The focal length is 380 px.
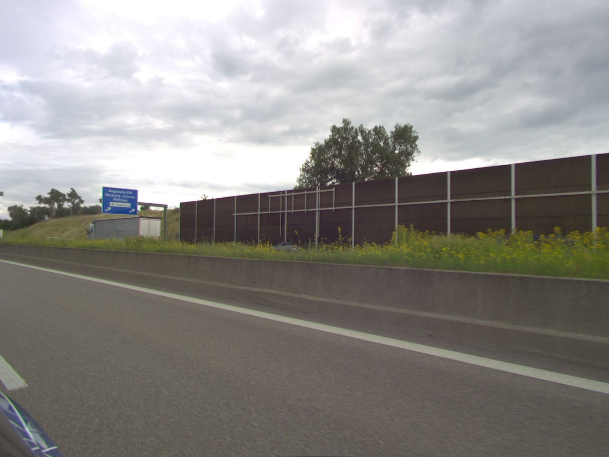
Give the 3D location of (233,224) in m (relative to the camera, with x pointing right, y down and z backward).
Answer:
(-9.63, -0.49, -52.49)

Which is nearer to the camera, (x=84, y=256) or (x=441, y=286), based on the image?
(x=441, y=286)

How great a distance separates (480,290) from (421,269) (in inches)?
35.0

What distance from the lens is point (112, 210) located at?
63066 mm

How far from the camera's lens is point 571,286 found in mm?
4285

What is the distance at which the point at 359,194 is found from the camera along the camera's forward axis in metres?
37.8

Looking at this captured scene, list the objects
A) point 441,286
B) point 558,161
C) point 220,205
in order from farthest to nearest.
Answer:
point 220,205, point 558,161, point 441,286

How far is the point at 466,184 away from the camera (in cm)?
3050

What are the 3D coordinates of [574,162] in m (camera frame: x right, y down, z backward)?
(18.60, -4.40, -25.41)

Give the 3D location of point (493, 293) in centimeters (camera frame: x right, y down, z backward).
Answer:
(248, 82, -487)

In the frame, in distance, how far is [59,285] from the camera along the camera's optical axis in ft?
38.3

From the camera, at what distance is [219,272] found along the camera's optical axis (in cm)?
917

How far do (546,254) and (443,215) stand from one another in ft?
89.3

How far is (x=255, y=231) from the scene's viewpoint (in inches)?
1925

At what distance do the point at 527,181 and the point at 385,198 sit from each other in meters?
12.1

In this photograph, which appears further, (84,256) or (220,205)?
(220,205)

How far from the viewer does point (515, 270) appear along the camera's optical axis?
5053mm

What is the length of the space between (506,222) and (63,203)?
59.4 m

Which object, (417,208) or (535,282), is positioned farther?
(417,208)

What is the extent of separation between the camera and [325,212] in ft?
134

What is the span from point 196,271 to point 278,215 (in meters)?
36.4

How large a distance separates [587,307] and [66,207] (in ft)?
219

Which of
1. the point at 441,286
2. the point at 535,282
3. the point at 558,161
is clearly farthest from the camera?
the point at 558,161
